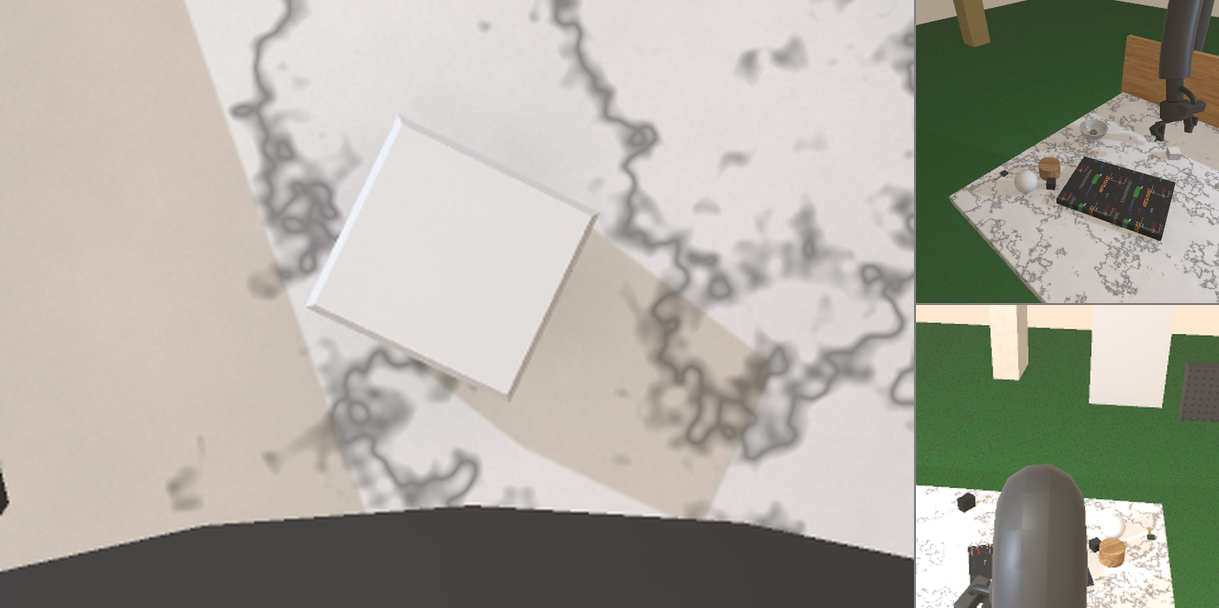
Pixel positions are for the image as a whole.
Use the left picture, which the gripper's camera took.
the block at pixel (452,259) forward separation from fingertips along the tool axis (cm): 4
